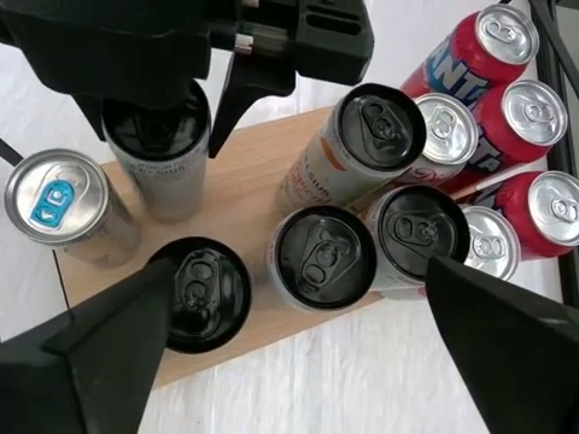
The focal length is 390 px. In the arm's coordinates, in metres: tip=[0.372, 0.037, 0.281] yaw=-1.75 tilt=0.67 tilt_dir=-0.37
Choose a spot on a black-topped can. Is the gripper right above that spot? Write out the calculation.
Black-topped can: pixel (211, 305)
Where the gripper would land: (257, 305)
Error right in the image ≈ -0.022 m
Error up in the image ≈ 0.000 m
Image right, in the arm's axes = (cos(yaw), sin(yaw)) = (cos(-1.75), sin(-1.75)) = (-0.178, -0.984)
Image up, in the arm's axes = (-sin(yaw), cos(yaw)) = (0.984, -0.178)
Move = error right × image right + error up × image up = -0.022 × (-0.178, -0.984) + 0.000 × (0.984, -0.178) = (0.004, 0.022) m
Goal = tip + move = (0.372, 0.037) + (0.004, 0.022) = (0.376, 0.059) m
Distance to move = √(0.004² + 0.022²) = 0.022 m
Lined up (within 0.02 m)? 0.022 ≥ 0.02, so no
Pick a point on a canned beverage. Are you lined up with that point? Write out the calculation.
Canned beverage: pixel (64, 205)
Where the gripper would land: (257, 305)
Error right in the image ≈ -0.102 m
Error up in the image ≈ 0.053 m
Image right, in the arm's axes = (cos(yaw), sin(yaw)) = (cos(-1.75), sin(-1.75)) = (-0.178, -0.984)
Image up, in the arm's axes = (-sin(yaw), cos(yaw)) = (0.984, -0.178)
Move = error right × image right + error up × image up = -0.102 × (-0.178, -0.984) + 0.053 × (0.984, -0.178) = (0.070, 0.091) m
Goal = tip + move = (0.372, 0.037) + (0.070, 0.091) = (0.442, 0.128) m
Distance to move = √(0.070² + 0.091²) = 0.115 m
Lined up (within 0.02 m)? 0.115 ≥ 0.02, so no
